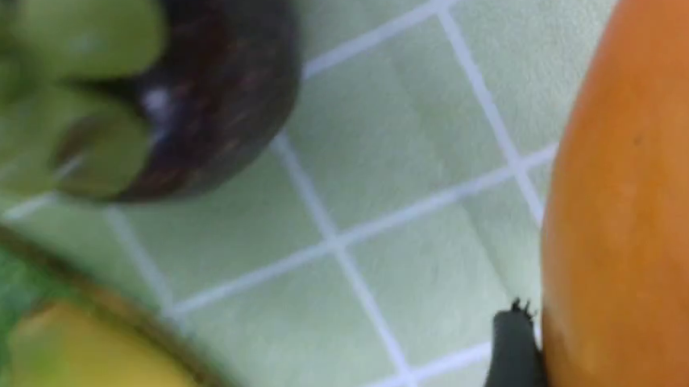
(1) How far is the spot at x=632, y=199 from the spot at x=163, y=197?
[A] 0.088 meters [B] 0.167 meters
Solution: [A]
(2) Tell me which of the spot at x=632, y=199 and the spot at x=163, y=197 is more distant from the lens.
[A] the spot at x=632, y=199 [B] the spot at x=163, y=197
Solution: [B]
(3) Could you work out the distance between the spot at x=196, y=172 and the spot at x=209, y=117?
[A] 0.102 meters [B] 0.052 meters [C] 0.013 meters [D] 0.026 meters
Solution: [C]
